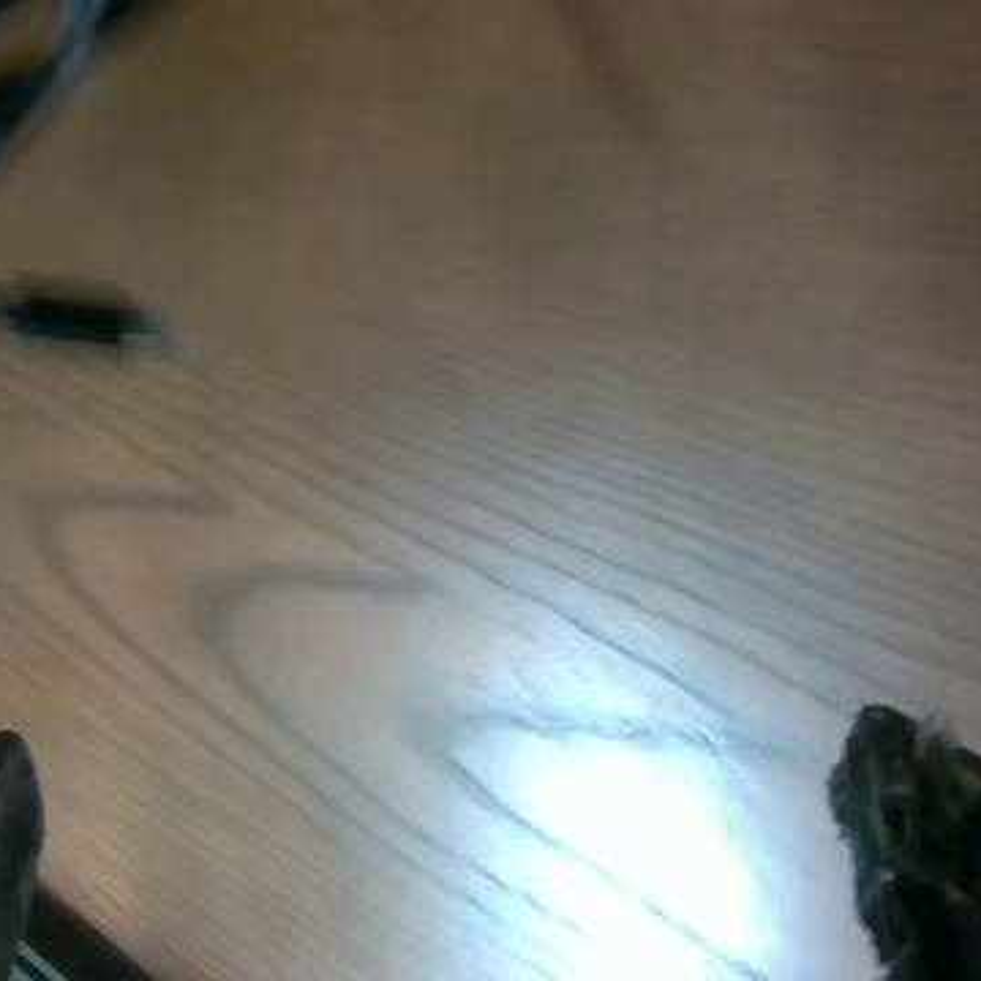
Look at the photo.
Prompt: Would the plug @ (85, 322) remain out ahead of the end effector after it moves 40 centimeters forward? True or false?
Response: false

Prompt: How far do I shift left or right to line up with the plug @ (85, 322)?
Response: 12.9 centimeters left

